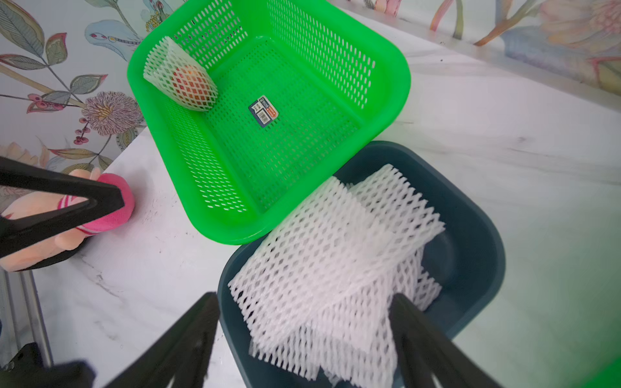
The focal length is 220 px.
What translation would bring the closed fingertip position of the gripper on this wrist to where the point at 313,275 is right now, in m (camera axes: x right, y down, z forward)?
(0.007, 0.017, 0.081)

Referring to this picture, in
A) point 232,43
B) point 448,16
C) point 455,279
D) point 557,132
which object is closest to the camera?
point 455,279

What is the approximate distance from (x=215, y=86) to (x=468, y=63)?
392 millimetres

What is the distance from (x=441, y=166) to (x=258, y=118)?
0.881 feet

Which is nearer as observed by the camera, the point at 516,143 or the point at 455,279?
the point at 455,279

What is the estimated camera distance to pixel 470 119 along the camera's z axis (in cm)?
27.3

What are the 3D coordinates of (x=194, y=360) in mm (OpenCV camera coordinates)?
(-40, 59, 79)

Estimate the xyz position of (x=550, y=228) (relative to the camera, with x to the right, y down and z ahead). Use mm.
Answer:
(249, 40, 219)

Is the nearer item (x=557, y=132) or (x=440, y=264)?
(x=440, y=264)

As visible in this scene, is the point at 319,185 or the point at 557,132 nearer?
the point at 319,185

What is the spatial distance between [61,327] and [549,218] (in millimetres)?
648

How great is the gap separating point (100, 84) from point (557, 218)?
0.67m

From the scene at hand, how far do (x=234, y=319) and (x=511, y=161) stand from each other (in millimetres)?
337

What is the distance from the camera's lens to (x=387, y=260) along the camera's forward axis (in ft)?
0.55

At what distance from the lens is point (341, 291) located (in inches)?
6.76

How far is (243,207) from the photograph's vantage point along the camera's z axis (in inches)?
10.75

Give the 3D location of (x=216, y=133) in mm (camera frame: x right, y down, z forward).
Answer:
(-145, -83, 366)

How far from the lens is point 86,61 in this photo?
0.36 meters

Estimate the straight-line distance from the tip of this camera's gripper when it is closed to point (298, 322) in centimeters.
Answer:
9.4

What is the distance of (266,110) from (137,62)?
19.9cm

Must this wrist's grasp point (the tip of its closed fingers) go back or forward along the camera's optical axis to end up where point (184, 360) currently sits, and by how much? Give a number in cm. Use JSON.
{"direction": "back", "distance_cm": 2.3}

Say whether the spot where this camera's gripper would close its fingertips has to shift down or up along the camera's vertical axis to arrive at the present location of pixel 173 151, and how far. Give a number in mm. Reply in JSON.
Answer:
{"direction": "up", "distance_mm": 87}

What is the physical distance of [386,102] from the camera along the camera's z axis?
0.21 meters

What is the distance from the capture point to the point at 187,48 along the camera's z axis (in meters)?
0.36

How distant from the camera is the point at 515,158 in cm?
24.7

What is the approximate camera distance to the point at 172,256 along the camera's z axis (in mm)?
320

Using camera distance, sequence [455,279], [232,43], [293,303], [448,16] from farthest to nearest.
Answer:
[232,43]
[448,16]
[455,279]
[293,303]
